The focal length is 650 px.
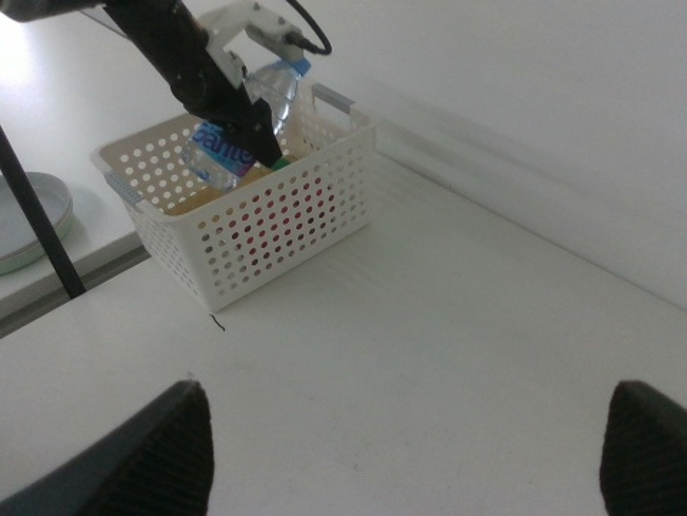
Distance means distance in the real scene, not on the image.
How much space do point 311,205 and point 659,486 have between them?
0.62 meters

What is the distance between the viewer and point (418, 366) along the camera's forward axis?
638mm

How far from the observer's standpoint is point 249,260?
2.262 feet

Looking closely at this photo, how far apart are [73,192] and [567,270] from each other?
0.65 meters

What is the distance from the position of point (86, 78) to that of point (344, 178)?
0.66 metres

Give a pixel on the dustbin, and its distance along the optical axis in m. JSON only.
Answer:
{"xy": [274, 228], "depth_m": 0.686}

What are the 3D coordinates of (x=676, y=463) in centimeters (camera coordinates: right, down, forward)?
(4.7, 2.9, 9.1)

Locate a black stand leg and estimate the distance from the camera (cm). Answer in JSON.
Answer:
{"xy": [9, 158], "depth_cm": 60.9}

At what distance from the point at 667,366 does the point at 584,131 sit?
247 mm

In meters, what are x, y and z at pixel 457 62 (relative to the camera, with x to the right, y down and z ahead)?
(0.130, -0.223, 0.735)

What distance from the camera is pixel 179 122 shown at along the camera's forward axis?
734 millimetres

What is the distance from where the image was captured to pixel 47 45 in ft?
4.16

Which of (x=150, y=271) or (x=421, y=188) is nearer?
(x=150, y=271)

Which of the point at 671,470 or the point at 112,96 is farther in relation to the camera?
the point at 112,96

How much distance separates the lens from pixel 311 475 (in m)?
0.56

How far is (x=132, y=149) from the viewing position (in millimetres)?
713

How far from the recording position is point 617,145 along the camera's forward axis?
634 mm

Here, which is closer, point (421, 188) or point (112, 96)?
point (421, 188)

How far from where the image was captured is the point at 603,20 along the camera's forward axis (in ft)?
1.90
